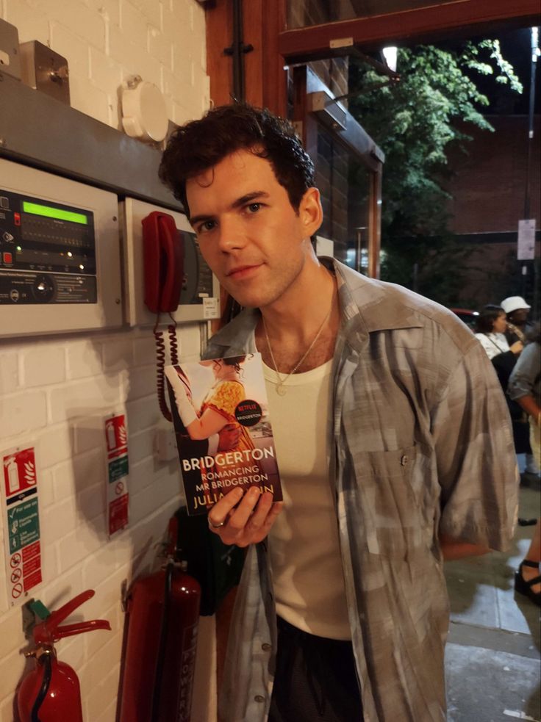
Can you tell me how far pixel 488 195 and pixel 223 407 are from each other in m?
12.8

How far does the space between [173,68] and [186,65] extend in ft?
0.32

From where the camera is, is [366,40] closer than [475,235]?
Yes

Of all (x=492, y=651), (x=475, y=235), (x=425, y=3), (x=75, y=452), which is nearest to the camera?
(x=75, y=452)

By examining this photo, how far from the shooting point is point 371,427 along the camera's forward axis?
44.3 inches

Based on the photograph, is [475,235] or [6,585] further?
[475,235]

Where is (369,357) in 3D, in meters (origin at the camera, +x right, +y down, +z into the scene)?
(0.22, -0.01, 1.14)

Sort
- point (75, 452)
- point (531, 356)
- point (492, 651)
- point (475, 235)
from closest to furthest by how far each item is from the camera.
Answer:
point (75, 452), point (492, 651), point (531, 356), point (475, 235)

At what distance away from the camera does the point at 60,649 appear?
124cm

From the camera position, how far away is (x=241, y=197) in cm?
112

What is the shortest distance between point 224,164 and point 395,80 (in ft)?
4.62

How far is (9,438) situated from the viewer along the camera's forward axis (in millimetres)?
1092

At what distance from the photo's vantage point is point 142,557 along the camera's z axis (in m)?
1.59

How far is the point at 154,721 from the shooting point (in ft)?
4.73

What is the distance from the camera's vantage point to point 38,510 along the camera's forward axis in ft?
3.82

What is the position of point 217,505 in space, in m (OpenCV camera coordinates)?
(-0.10, 0.28, 1.01)

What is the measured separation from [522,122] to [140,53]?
41.5 feet

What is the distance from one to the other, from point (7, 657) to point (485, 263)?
36.5 feet

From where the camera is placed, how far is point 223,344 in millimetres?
1391

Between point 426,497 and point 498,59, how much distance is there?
25.1ft

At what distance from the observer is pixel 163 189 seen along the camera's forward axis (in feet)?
4.91

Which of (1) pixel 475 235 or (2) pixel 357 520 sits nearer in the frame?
(2) pixel 357 520

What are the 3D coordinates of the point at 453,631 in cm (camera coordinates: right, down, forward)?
(97, 144, 278)
